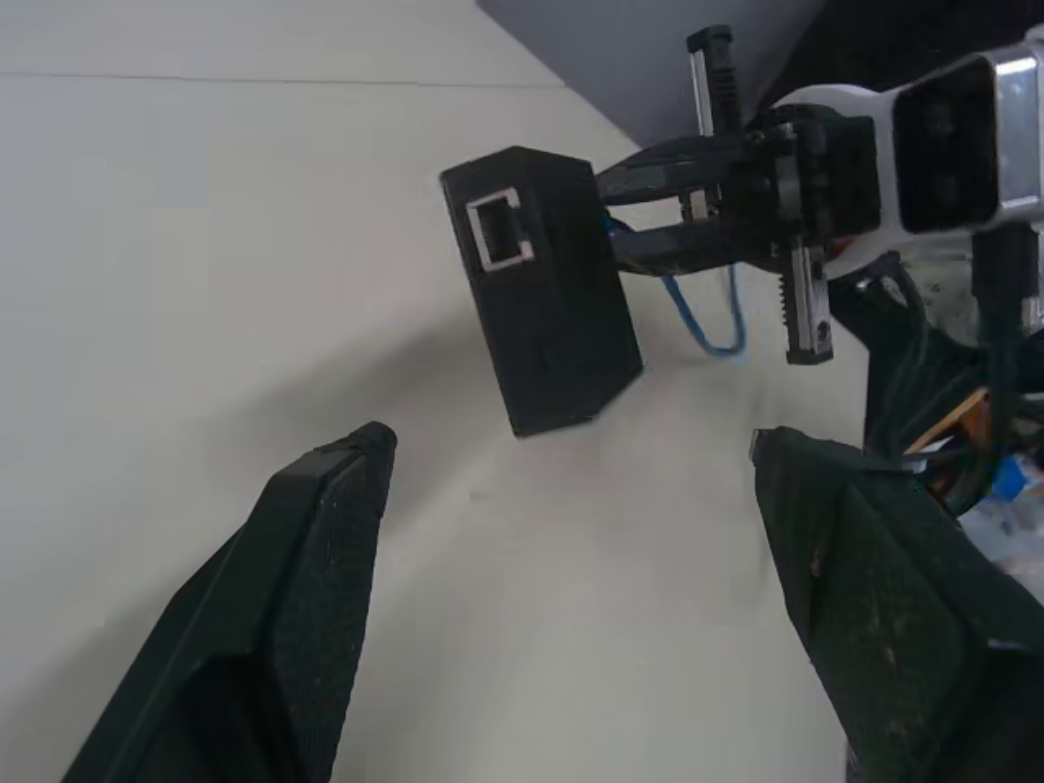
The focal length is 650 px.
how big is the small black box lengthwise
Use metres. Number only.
0.057
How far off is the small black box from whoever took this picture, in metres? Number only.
0.128
